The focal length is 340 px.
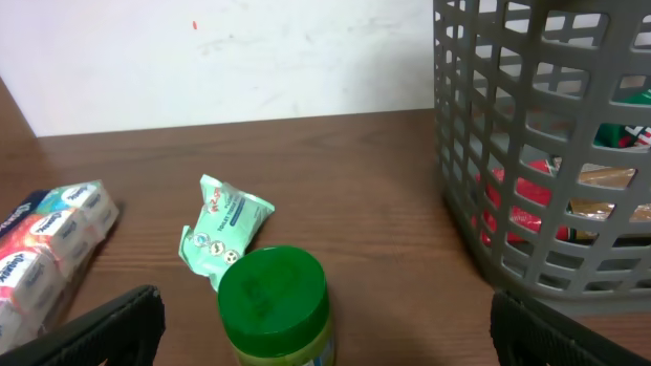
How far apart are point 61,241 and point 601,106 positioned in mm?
409

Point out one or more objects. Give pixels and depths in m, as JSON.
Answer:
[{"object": "mint-green sachet", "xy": [223, 228], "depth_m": 0.314}, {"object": "green-lidded jar", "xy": [274, 295], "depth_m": 0.200}]

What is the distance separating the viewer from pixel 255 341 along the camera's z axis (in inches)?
7.18

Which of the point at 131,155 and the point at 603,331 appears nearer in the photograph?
the point at 603,331

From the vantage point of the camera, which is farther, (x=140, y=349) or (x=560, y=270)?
(x=560, y=270)

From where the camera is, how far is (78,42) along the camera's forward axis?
54.8 cm

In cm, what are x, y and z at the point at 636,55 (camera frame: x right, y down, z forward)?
(12.5, -5.1, 13.5)

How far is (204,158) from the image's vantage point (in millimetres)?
518

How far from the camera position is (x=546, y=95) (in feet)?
0.55

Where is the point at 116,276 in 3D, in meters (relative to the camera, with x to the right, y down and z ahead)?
(-0.205, 0.092, 0.331)

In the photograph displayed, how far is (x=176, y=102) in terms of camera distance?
605 mm

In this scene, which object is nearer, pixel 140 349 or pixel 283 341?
pixel 140 349

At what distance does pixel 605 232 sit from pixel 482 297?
0.11m

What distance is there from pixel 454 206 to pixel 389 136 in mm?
209

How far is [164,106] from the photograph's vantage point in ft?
2.00

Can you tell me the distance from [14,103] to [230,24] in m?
0.42

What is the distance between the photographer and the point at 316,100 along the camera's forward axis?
0.60 meters

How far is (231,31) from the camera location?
54.0cm
